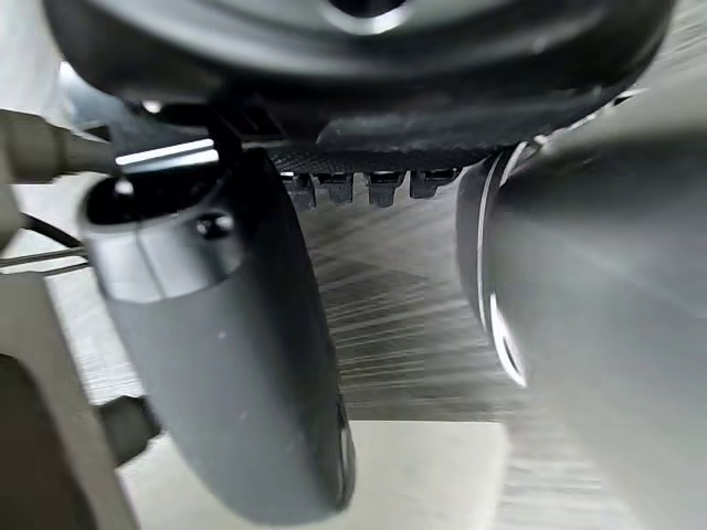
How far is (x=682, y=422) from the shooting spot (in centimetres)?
8.4

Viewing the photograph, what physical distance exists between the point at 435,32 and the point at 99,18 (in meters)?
0.04

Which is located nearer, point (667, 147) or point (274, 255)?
point (274, 255)

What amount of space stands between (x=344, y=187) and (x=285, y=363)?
0.286 feet

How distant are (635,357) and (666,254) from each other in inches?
1.25

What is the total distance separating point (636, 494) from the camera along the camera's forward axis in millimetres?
92

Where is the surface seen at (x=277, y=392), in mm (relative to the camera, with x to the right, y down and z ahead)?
(-17, 26, 70)

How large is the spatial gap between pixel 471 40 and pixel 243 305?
54mm

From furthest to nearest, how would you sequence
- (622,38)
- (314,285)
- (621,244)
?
1. (621,244)
2. (314,285)
3. (622,38)

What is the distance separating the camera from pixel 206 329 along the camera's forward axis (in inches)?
2.39

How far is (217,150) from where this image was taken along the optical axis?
0.06m

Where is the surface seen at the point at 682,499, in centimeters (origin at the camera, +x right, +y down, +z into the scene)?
(7.9, 5.7, 8.0)

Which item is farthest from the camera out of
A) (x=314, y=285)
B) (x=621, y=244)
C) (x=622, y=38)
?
(x=621, y=244)

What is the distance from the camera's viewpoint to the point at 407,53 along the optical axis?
0.04m

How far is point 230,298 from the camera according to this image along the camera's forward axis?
6.0 cm

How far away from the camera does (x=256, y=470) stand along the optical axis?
0.08 m

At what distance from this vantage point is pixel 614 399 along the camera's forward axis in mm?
104

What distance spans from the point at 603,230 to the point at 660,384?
0.05m

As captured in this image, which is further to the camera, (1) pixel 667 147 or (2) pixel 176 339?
(1) pixel 667 147

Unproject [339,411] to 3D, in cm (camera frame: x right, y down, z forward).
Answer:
(-0.6, 3.8, 9.1)

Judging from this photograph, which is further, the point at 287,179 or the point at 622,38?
the point at 287,179

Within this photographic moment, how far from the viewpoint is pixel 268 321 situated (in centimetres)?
6.5

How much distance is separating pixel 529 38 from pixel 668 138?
0.11m
